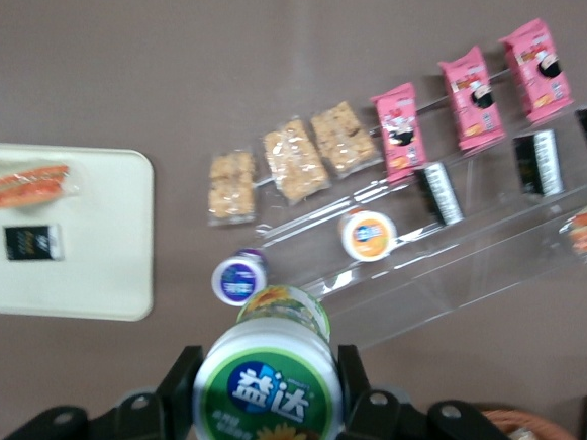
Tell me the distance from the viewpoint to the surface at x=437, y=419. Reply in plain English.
Its depth is about 9.6cm.

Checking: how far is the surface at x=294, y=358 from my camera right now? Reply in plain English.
About 12.9cm from the camera.

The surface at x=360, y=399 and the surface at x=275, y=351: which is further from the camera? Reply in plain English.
The surface at x=275, y=351.

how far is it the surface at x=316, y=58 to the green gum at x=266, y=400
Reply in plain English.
Looks like 54.0cm.

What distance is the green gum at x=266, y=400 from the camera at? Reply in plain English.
13.1cm, roughly.

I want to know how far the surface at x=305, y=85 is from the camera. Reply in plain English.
The depth is 58.1cm.

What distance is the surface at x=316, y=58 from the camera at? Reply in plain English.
Roughly 57.8cm from the viewpoint.

